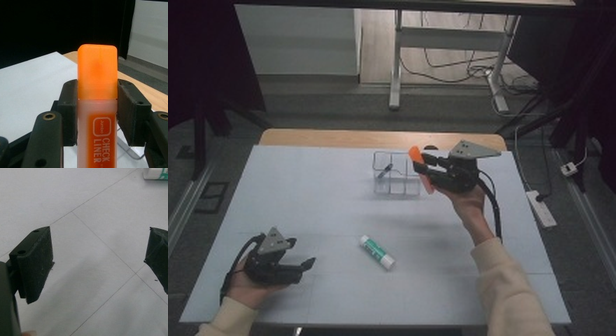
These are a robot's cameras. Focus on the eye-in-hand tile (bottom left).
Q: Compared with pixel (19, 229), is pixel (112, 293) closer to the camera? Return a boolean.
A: true
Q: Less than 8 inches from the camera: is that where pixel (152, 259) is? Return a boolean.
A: true
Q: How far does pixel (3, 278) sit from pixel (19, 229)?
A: roughly 4.0 inches
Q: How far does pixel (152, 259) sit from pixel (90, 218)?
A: roughly 3.3 inches
